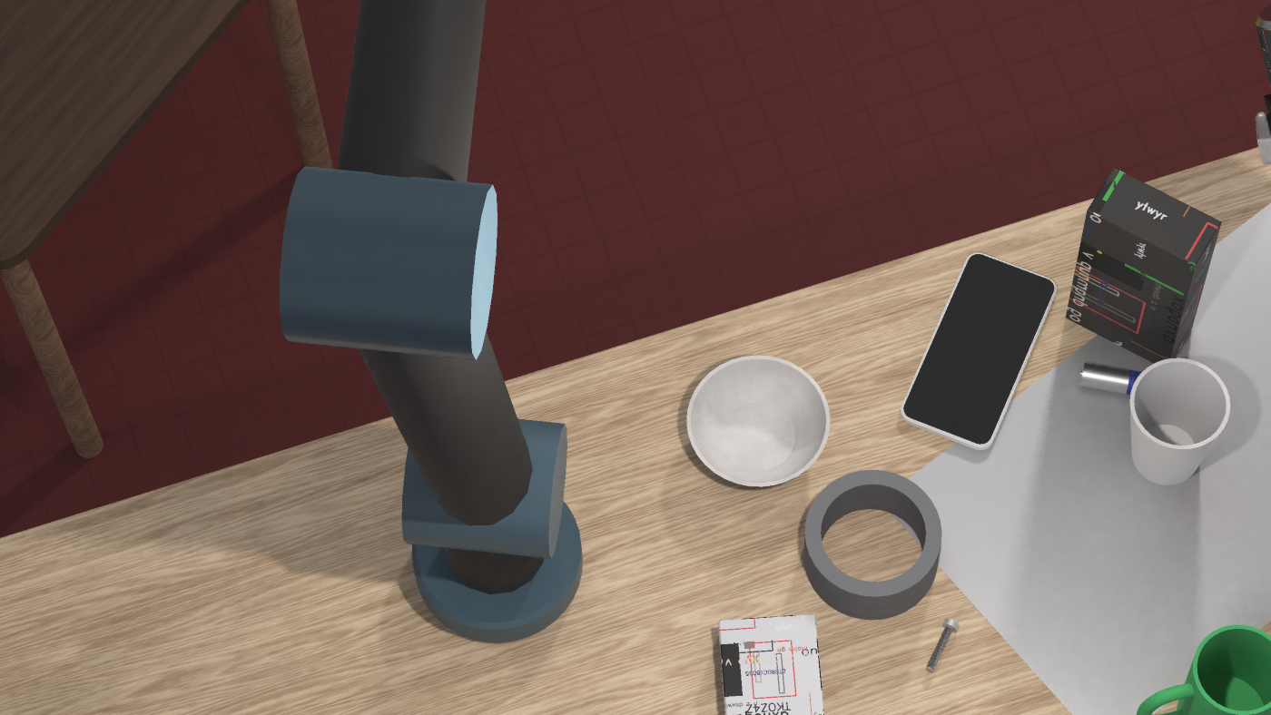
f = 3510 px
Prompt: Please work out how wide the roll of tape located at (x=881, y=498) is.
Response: ~0.10 metres

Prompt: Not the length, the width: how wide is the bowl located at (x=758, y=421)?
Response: ~0.11 metres

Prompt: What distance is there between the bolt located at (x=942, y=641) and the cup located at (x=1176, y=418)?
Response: ~0.25 metres

